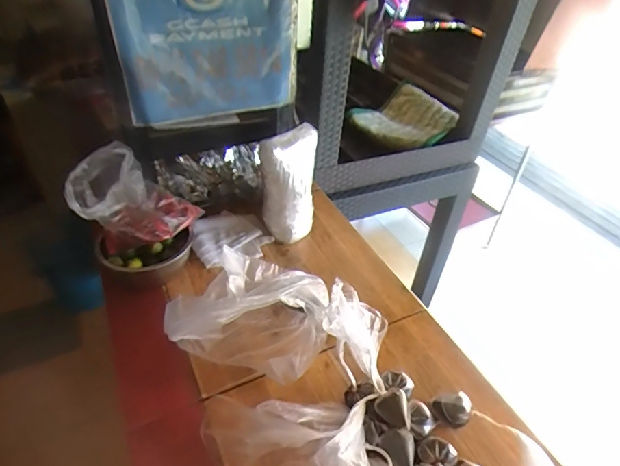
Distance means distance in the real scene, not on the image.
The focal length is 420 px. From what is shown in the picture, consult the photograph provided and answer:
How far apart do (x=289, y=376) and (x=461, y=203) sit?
38.50 inches

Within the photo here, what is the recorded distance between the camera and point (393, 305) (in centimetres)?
73.7

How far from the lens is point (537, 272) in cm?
195.7

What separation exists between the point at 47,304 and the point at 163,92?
1.21m

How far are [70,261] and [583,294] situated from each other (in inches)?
82.62

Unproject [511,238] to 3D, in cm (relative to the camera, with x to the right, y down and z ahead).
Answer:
(94.6, 2.4, 197.7)

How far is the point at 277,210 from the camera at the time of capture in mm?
799

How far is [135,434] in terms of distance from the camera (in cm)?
55.1

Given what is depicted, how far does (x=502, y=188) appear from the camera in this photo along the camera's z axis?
75.00 inches

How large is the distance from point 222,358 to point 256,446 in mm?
162

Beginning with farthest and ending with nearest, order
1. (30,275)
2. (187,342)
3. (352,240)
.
(30,275) > (352,240) > (187,342)

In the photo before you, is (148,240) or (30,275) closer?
(148,240)

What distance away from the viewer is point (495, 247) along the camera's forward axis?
6.592 ft

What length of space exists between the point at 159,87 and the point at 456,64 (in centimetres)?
117.2

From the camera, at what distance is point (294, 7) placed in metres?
0.65

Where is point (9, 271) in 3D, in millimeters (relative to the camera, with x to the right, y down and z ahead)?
(-1023, 129, 1436)

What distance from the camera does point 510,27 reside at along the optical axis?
1051 millimetres

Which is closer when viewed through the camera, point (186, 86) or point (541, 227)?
point (186, 86)

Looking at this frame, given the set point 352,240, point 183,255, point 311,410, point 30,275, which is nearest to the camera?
point 311,410

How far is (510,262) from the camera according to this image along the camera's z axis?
2001 mm

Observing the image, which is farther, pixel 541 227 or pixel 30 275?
pixel 541 227

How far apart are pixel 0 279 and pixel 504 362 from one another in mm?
2155

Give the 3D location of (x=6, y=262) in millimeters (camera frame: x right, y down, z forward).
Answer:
(-1017, 97, 1411)
